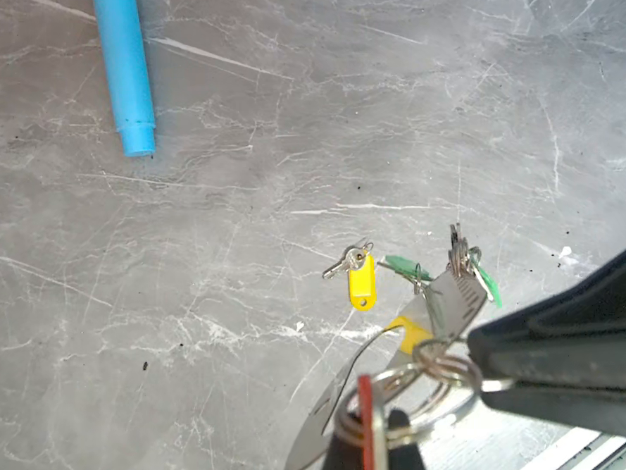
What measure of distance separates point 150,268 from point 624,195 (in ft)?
1.43

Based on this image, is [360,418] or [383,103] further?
[383,103]

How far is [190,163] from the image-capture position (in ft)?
1.42

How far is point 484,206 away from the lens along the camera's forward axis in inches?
16.54

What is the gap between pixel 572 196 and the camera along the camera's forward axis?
41.6 centimetres

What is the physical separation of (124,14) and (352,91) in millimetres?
203

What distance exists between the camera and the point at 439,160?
42.2 cm

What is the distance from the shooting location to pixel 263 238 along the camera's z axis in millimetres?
428

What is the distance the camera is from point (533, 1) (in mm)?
421

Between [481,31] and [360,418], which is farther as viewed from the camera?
[481,31]

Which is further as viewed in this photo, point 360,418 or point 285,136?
point 285,136

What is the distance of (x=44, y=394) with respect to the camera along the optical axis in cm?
43.3

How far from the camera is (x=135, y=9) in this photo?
0.41 m

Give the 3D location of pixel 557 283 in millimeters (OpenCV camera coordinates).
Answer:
(224, 41, 416)

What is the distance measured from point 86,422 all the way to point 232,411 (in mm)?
114

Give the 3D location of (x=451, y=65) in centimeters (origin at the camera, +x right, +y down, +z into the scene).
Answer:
(13.2, -15.2, 42.3)

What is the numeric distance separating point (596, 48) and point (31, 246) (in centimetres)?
54.1

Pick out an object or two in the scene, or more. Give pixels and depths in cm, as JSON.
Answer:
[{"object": "tabletop", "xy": [6, 264], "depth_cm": 43.7}, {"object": "yellow key", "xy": [362, 281], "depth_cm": 42.0}]
